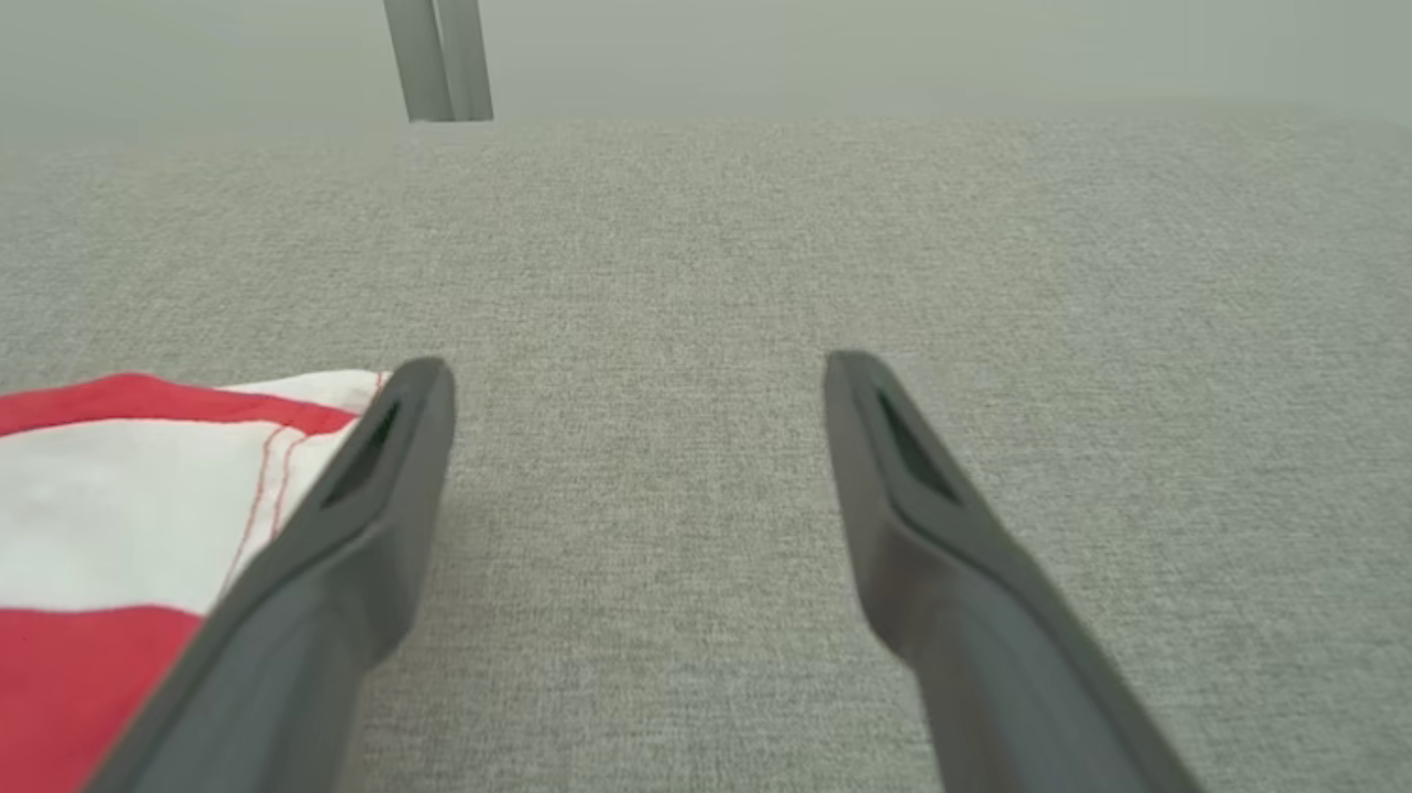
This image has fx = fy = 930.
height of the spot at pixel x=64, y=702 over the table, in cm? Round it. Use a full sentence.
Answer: Relative to the table, the height of the spot at pixel x=64, y=702 is 6 centimetres.
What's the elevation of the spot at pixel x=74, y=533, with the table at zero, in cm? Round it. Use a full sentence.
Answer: Relative to the table, the height of the spot at pixel x=74, y=533 is 6 centimetres.
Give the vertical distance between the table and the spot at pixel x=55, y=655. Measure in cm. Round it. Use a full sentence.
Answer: Relative to the table, the height of the spot at pixel x=55, y=655 is 6 centimetres.
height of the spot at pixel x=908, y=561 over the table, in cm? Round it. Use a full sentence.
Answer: Measured up from the table, the spot at pixel x=908, y=561 is at 11 centimetres.
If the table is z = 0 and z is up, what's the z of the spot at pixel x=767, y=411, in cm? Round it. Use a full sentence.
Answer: The spot at pixel x=767, y=411 is 0 centimetres above the table.
